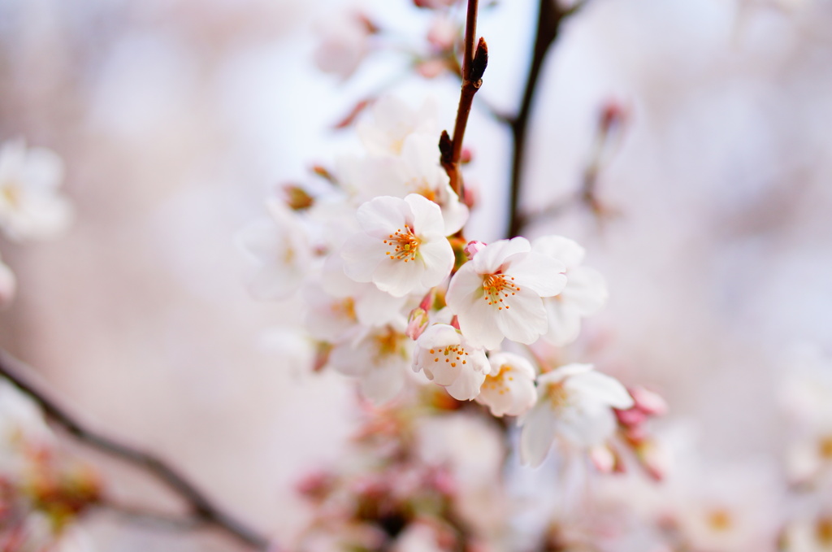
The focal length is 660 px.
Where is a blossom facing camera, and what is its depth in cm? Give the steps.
Position in the image: (505, 292)
Edge pixels: (459, 326), (552, 257)
Size in the image = sqrt((552 - 459)^2 + (326 - 257)^2) = 116 px
True size: about 3.1 cm
Depth = focal length * true size / size in the image = 660 * 3.1 / 116 = 17.6 cm
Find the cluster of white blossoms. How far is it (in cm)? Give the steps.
Position in the image: (435, 286)
Edge pixels: (291, 190), (614, 419)
Size in the image = sqrt((614 - 291)^2 + (419 - 190)^2) = 396 px
True size: about 11.7 cm
Depth = focal length * true size / size in the image = 660 * 11.7 / 396 = 19.5 cm
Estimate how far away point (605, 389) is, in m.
0.21
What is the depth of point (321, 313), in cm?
21.0
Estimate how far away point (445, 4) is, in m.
0.24
